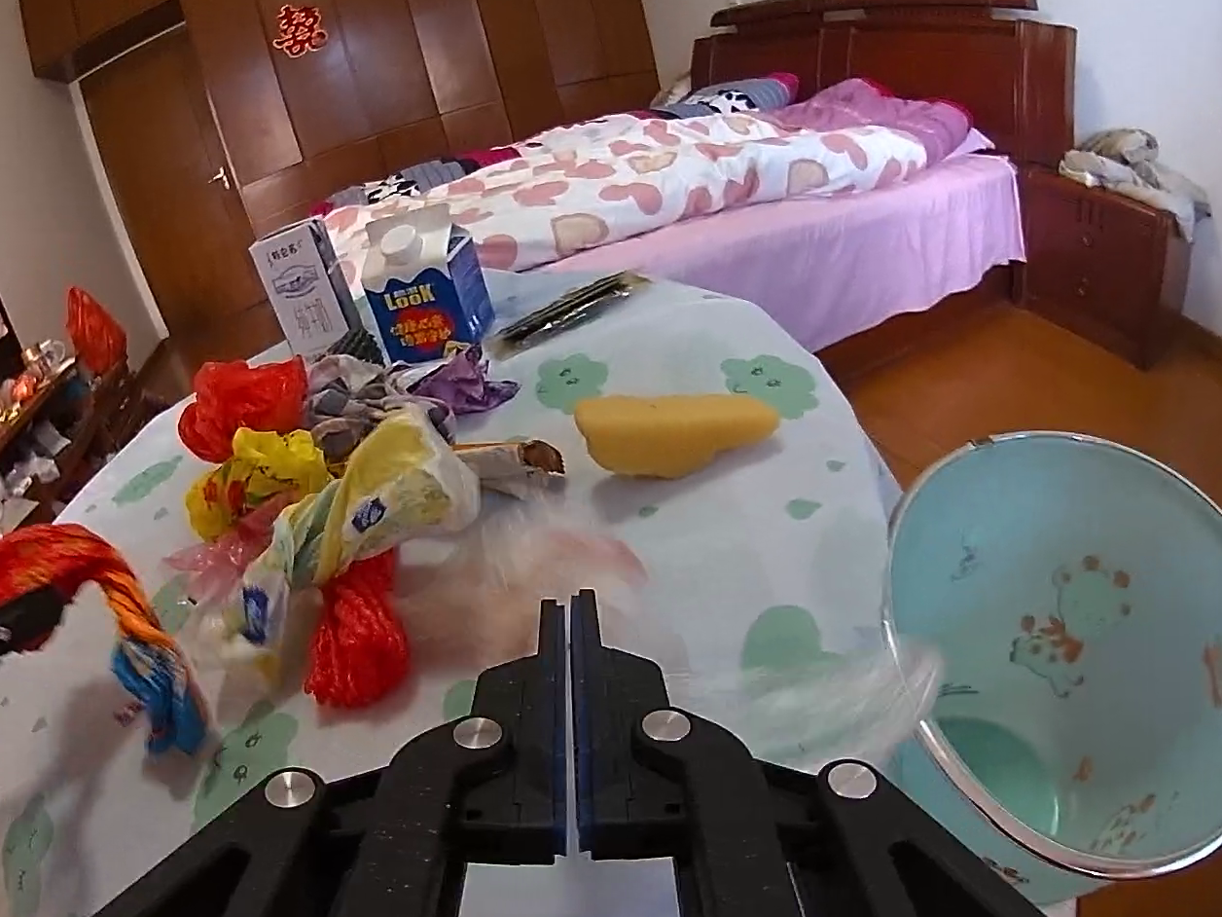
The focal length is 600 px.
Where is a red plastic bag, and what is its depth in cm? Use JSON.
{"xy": [244, 404], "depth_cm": 26.5}
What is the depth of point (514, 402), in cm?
35.3
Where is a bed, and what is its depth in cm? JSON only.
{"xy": [760, 214], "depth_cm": 110.7}
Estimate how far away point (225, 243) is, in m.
3.208
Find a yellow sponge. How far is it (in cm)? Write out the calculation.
Position in the image: (672, 428)
Edges: (676, 394), (678, 478)
Apparent span = sqrt((678 - 676)**2 + (478 - 394)**2) = 84 px
Actual span ~ 3.6 cm
Distance from the camera = focal length * actual span / apparent span = 600 * 3.6 / 84 = 25.7 cm
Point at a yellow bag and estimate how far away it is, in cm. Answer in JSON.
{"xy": [254, 482], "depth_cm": 25.2}
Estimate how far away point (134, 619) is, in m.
0.187
